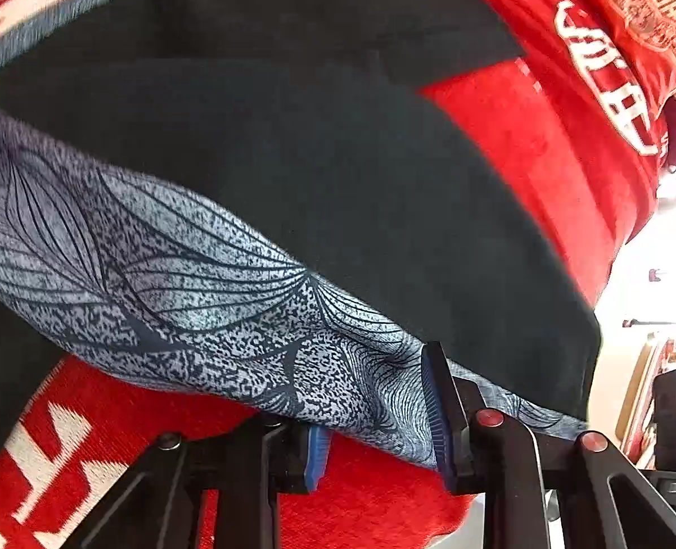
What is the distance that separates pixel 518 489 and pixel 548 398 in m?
0.151

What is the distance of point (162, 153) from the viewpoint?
116 millimetres

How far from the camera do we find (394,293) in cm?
14.5

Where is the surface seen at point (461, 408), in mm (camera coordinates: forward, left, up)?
(86, -33, -37)

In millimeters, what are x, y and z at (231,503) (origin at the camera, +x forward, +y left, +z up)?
(56, 23, -46)

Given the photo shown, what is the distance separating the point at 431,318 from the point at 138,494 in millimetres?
134

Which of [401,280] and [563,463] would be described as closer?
[563,463]

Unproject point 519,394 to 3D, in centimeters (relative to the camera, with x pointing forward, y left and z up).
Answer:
(16.7, -10.0, -7.0)

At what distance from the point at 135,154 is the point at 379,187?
104 millimetres

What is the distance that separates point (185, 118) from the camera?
0.119 m

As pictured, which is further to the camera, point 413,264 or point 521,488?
point 413,264

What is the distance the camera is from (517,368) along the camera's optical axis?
170mm

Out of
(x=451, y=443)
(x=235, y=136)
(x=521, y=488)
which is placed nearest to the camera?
(x=521, y=488)

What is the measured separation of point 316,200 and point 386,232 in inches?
1.31

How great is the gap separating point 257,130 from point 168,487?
0.125m

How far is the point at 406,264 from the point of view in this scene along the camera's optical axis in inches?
5.89

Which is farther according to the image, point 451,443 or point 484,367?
point 484,367

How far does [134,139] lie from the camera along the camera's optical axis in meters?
0.112

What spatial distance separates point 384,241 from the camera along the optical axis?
5.76 inches

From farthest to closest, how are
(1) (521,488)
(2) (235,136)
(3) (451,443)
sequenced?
1. (2) (235,136)
2. (3) (451,443)
3. (1) (521,488)

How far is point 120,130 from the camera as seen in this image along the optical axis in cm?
11.0

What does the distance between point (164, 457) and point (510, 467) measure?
0.257ft

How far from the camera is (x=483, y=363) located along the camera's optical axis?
6.46 inches
